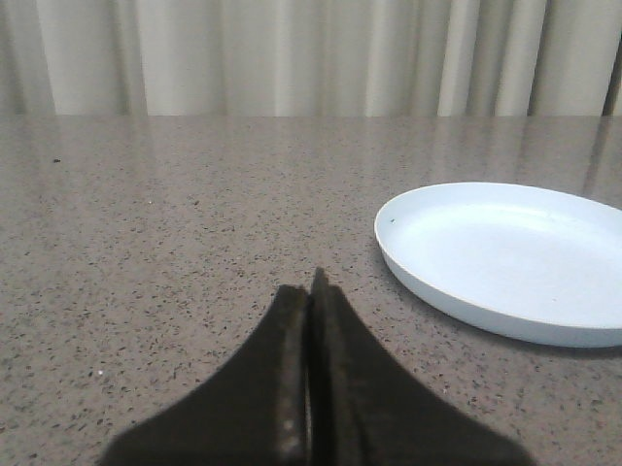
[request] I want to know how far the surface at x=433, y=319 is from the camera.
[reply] That's 25.4 centimetres.
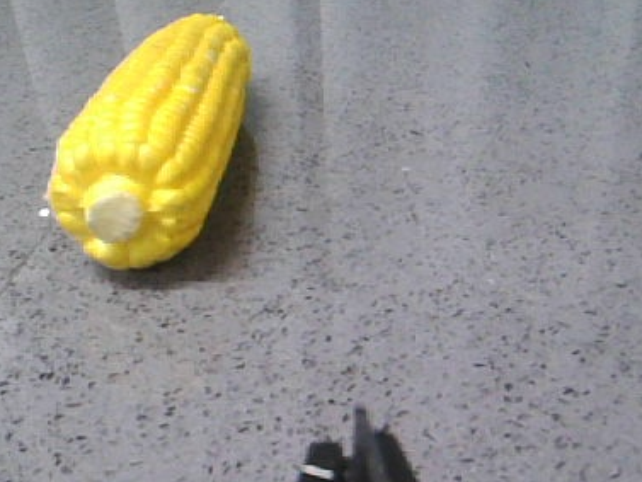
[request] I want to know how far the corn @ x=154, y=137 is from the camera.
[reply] That's 24.1 centimetres.
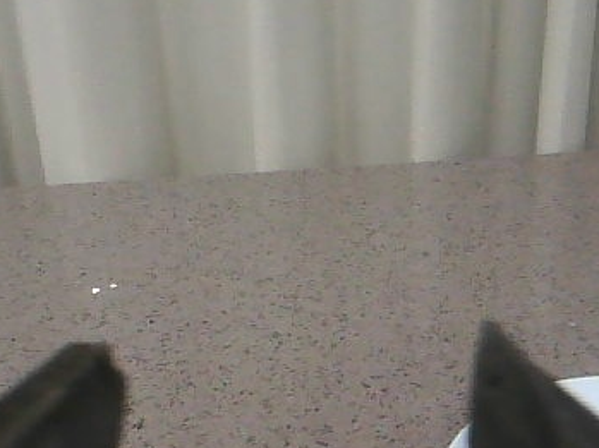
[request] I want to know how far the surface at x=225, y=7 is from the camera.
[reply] That's 67.3 centimetres.
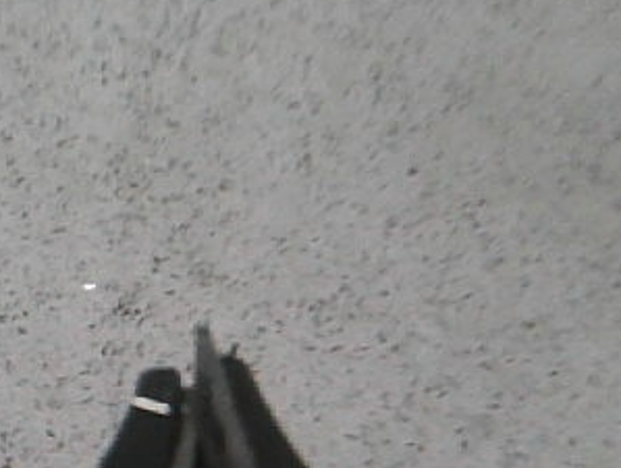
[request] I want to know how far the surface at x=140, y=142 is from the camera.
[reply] That's 28.5 centimetres.
